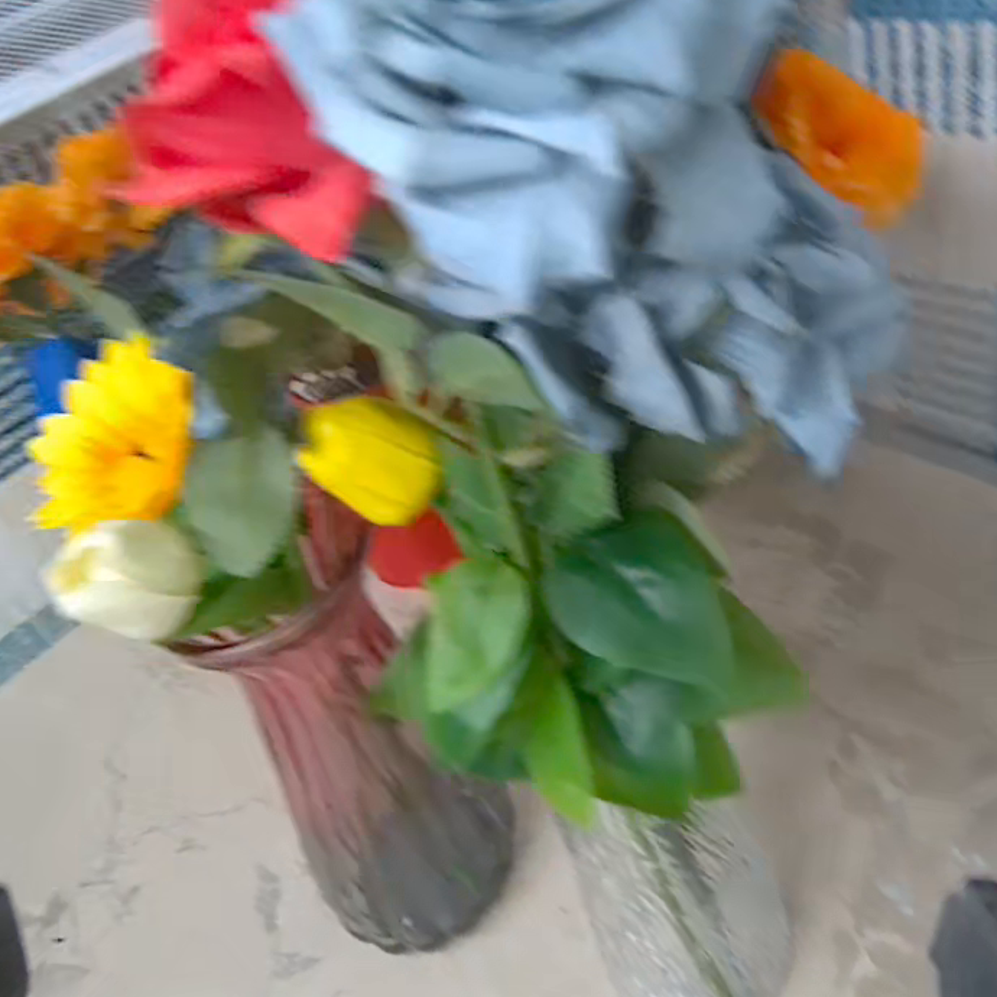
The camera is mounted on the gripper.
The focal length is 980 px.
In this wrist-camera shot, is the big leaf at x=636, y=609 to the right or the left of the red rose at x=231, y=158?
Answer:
right
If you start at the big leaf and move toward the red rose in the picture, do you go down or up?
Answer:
up
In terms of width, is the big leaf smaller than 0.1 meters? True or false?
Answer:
true
